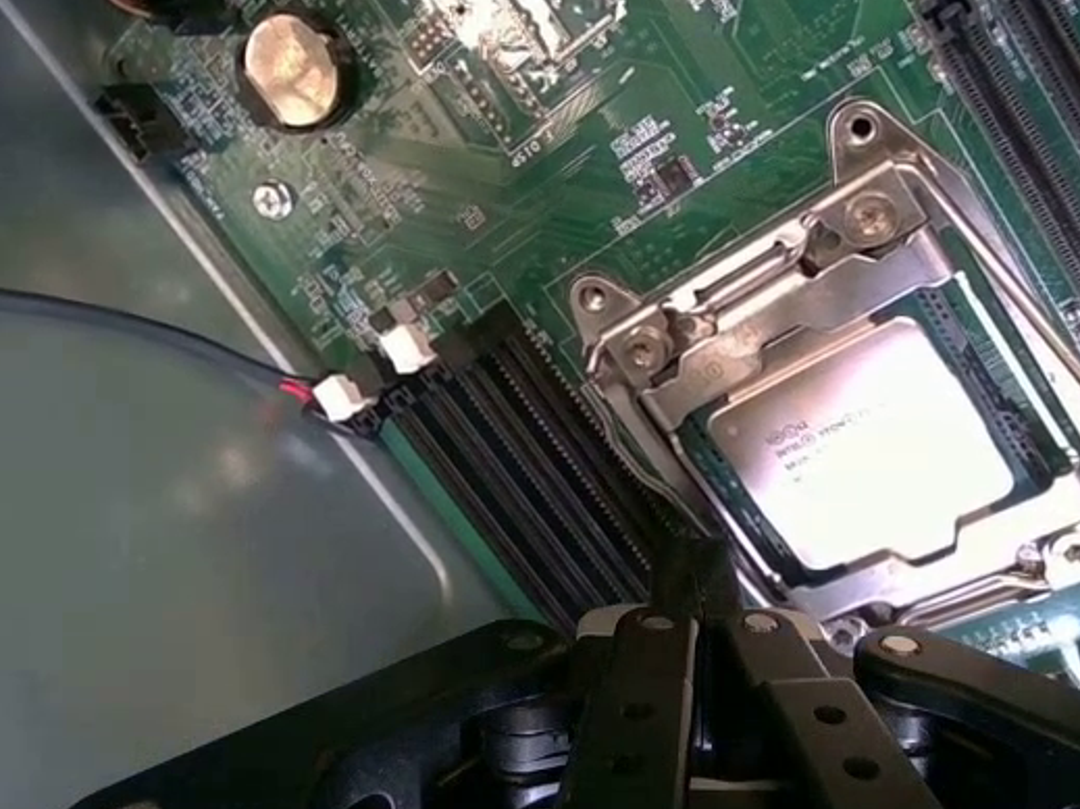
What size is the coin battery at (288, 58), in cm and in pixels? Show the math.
Physical size ≈ 2.0 cm
Edge pixels: (263, 22), (329, 115)
Size in pixels = √((329 − 263)² + (115 − 22)²) = 114 px
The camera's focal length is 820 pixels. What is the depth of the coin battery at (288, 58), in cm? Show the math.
Distance from the camera = focal length × physical size / size in pixels = 820 × 2.0 / 114 = 14.4 cm
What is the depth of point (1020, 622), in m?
0.16
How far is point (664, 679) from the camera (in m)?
0.09
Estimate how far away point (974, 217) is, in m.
0.13
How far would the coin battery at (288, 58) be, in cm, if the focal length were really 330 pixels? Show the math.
Distance from the camera = focal length × physical size / size in pixels = 330 × 2.0 / 114 = 5.8 cm
